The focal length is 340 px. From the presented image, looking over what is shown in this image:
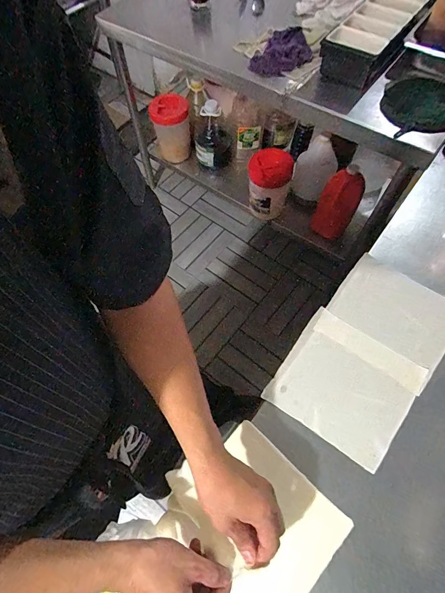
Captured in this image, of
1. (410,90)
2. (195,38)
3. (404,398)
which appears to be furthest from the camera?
(195,38)

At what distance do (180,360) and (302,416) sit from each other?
0.288 m

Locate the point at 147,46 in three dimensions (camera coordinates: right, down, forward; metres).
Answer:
(-0.250, -0.827, 1.119)

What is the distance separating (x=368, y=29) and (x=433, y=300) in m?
0.747

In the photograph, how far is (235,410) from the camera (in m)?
0.574

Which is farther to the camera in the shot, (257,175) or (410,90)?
(257,175)

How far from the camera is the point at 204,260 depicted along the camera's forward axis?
1634 mm

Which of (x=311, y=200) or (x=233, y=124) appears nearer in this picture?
(x=311, y=200)

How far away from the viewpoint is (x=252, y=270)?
5.169 feet

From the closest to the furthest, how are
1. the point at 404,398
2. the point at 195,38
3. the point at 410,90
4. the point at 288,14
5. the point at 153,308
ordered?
the point at 153,308 → the point at 404,398 → the point at 410,90 → the point at 288,14 → the point at 195,38

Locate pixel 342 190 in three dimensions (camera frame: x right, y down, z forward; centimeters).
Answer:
(44.5, -39.5, 128.8)

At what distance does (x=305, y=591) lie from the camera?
1.542ft

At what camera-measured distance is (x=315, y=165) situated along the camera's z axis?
4.372 ft

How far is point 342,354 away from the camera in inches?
24.41

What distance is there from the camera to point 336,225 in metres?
1.373

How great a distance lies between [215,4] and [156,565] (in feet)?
5.474

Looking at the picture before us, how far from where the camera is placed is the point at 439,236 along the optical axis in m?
0.773

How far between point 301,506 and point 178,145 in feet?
4.794

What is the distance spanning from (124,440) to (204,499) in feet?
0.476

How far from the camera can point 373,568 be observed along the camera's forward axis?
1.618ft

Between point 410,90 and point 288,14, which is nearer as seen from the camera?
point 410,90

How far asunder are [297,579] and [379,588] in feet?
0.378

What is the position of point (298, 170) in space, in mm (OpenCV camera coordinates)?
(299, -499, 1364)
